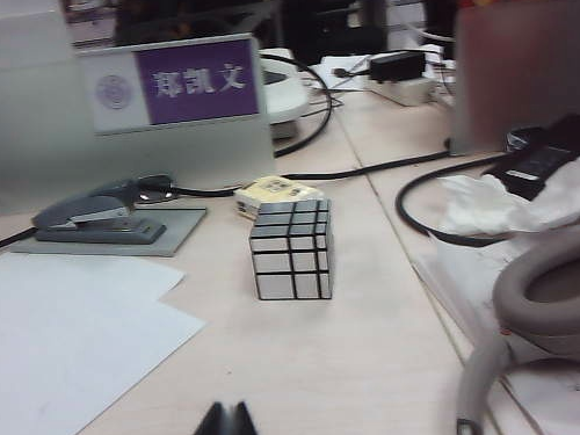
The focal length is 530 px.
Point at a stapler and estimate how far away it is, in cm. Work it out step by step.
Position in the image: (96, 217)
Edges: (99, 188), (99, 243)
Size in pixels = 243 - 188 = 55 px
Physical size ≈ 5.4 cm
Depth = focal length × physical size / size in pixels = 530 × 5.4 / 55 = 52.0 cm
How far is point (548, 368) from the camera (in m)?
0.306
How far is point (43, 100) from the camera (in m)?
0.569
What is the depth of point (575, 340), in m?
0.285
